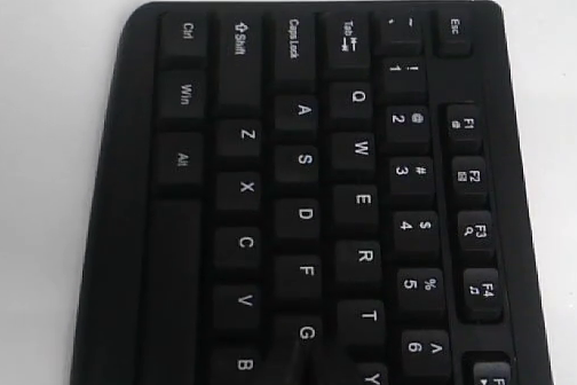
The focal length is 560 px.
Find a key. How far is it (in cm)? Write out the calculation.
Pixel: (239, 29)
Opposite edges: (219, 64), (261, 64)
Apparent span = 261 - 219 = 42 px
True span ~ 1.5 cm
Distance = focal length * true span / apparent span = 560 * 1.5 / 42 = 20.0 cm
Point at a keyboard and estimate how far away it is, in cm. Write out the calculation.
Pixel: (311, 178)
Opposite edges: (86, 256), (535, 267)
Apparent span = sqrt((535 - 86)**2 + (267 - 256)**2) = 449 px
True span ~ 14.4 cm
Distance = focal length * true span / apparent span = 560 * 14.4 / 449 = 18.0 cm
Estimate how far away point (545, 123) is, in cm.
22.0
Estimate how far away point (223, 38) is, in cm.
19.9
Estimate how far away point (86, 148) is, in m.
0.206
